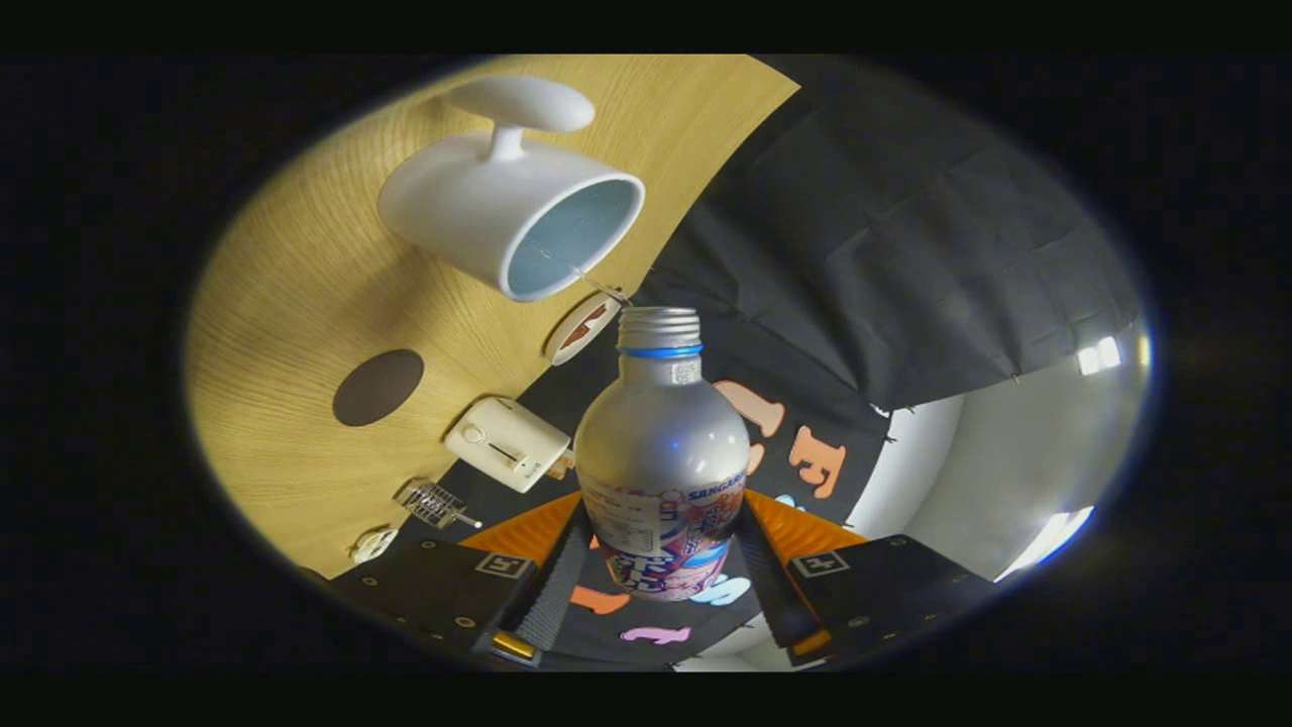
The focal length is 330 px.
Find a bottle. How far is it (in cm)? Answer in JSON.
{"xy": [661, 437], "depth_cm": 9.1}
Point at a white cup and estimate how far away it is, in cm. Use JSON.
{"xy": [518, 208], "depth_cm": 7.4}
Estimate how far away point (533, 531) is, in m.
0.10
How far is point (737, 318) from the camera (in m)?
1.03
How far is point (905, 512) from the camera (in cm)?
142.0
